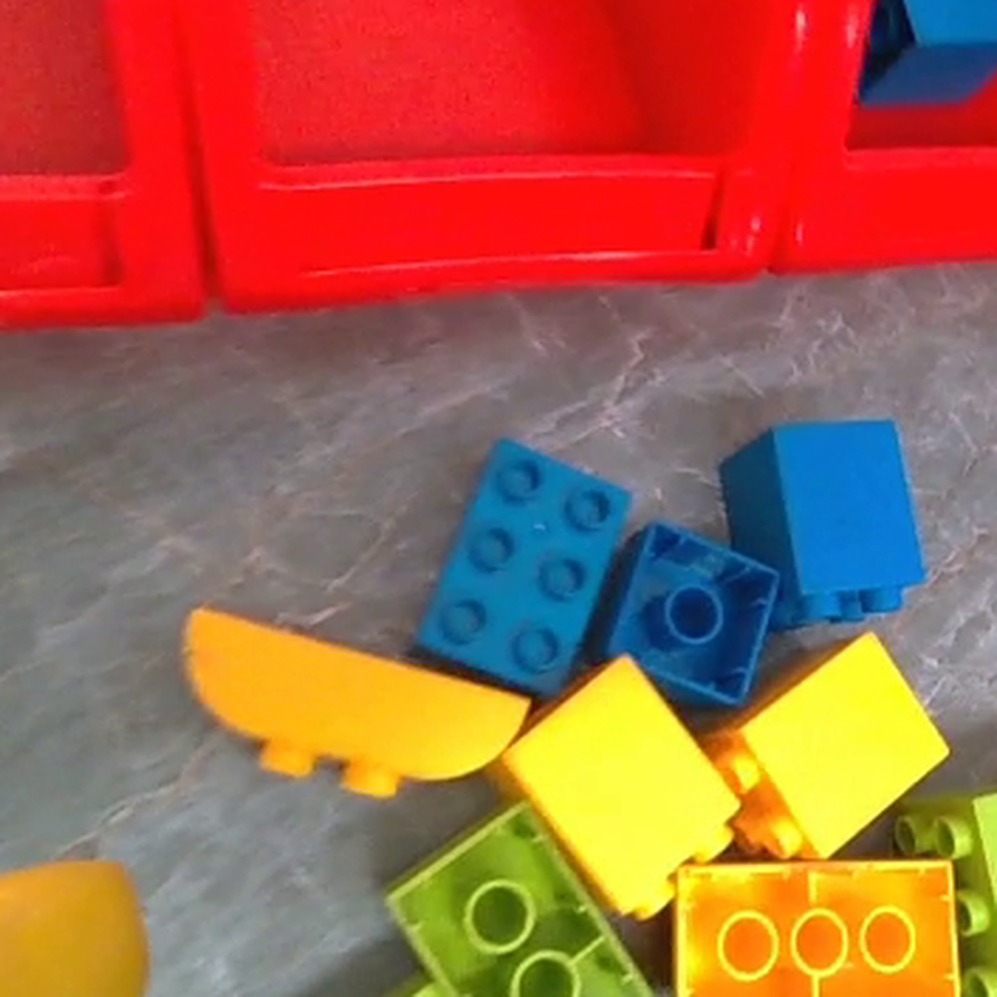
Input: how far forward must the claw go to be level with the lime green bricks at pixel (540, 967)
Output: Looks like 86 millimeters.
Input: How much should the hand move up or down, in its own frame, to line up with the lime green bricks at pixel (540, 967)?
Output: It's 104 millimeters down.
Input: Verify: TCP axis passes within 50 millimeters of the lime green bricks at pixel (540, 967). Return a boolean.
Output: false
